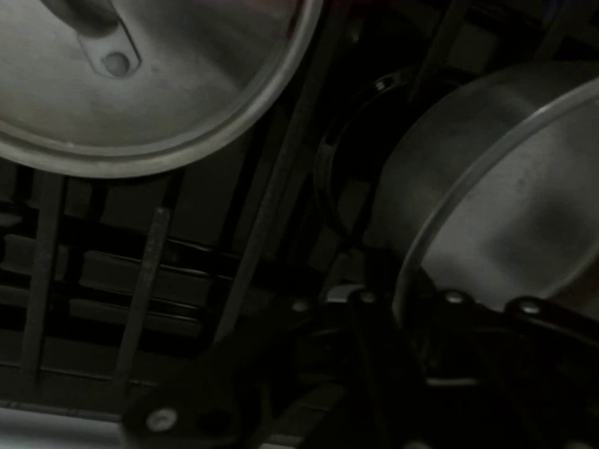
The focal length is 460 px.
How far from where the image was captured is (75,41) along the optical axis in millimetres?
180

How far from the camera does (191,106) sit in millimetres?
203

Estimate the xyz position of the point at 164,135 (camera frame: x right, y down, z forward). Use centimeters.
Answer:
(-6.1, -4.0, 20.8)

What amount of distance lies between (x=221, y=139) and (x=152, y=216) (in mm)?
66

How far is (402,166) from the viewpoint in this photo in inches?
6.63

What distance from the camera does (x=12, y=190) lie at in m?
0.23

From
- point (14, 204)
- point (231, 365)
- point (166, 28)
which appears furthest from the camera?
point (14, 204)

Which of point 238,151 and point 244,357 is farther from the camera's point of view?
point 238,151

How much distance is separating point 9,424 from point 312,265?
258 mm

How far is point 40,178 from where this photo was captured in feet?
0.75

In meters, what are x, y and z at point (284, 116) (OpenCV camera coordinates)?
(-0.007, -0.052, 0.220)

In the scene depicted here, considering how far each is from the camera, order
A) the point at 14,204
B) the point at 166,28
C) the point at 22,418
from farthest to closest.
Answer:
the point at 22,418, the point at 14,204, the point at 166,28

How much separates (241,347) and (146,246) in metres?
0.15

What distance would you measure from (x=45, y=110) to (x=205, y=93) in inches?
2.64

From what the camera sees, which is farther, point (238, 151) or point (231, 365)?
point (238, 151)

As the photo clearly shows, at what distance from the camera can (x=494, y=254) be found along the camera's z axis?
0.765 feet

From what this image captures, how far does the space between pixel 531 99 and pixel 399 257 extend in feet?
0.20

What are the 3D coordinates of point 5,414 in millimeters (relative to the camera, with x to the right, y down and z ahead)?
(-219, 142, 343)

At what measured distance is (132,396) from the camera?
0.961 ft

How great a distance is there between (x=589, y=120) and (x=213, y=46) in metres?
0.16

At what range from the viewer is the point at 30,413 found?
350 mm

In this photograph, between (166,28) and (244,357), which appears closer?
(244,357)

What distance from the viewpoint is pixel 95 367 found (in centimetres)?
28.5
